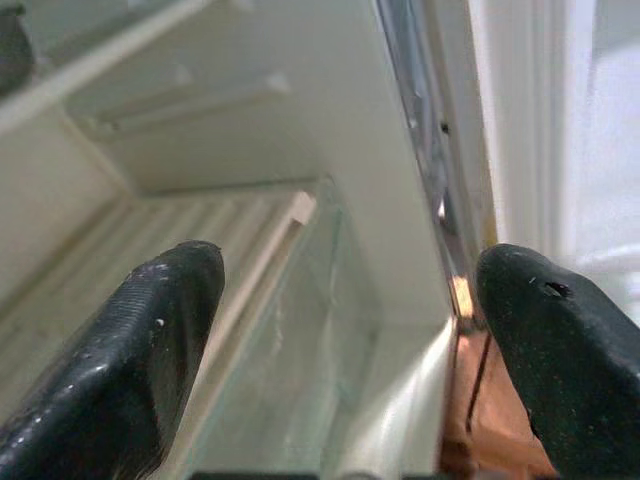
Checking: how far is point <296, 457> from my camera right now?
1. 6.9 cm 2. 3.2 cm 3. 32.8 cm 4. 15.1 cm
3
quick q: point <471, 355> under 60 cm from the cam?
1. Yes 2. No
1
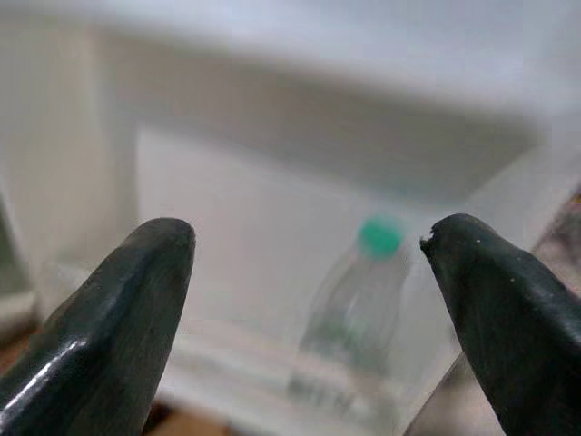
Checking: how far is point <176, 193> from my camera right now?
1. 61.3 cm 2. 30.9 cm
2
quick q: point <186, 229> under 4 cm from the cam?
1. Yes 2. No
2
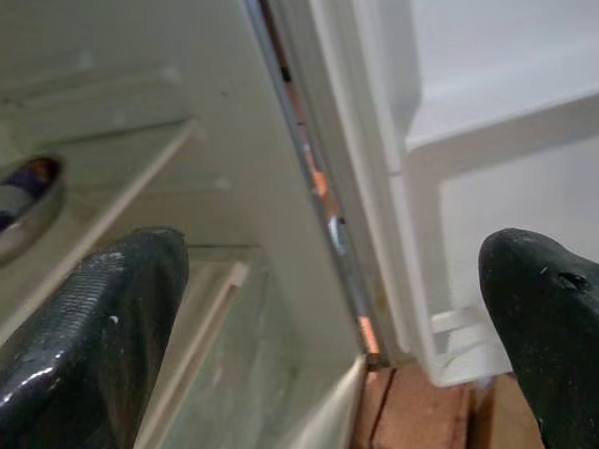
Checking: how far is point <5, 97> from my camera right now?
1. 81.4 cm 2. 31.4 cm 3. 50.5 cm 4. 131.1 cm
3
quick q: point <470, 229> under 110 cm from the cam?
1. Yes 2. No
1
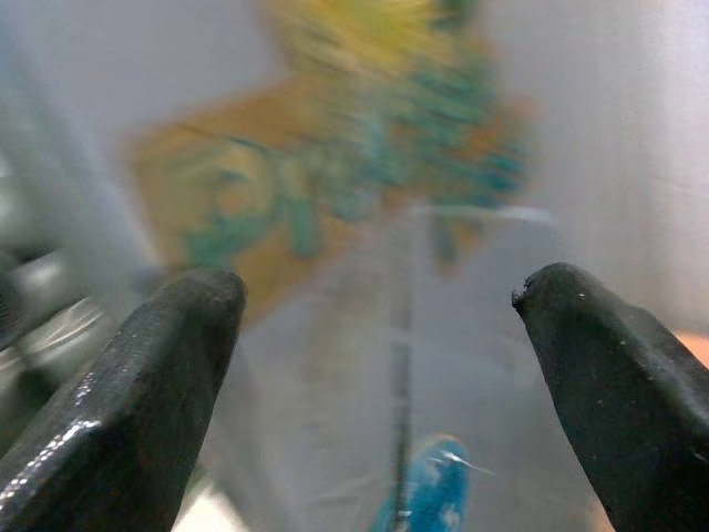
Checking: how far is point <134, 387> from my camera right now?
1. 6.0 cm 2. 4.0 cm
1
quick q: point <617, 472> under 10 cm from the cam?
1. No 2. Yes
2
